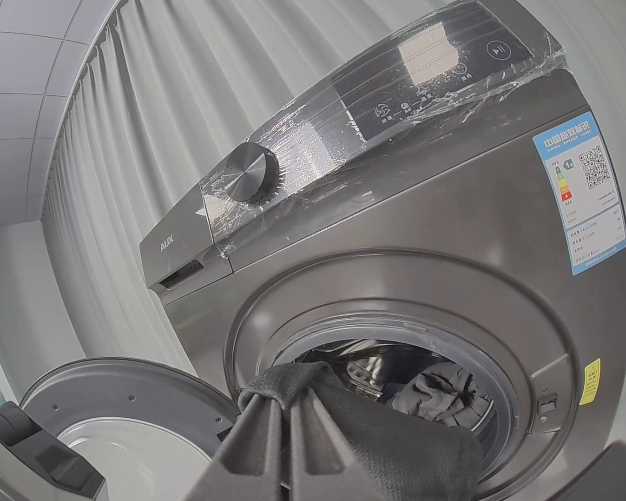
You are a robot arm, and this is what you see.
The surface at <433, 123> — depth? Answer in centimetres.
15.9 centimetres

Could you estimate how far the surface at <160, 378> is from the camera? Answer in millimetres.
273 millimetres

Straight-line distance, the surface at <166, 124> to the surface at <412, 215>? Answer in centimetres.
120.8 centimetres

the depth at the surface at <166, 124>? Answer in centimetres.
93.3 centimetres

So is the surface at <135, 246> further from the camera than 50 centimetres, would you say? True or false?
true

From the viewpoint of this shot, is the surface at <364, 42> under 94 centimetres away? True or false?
true

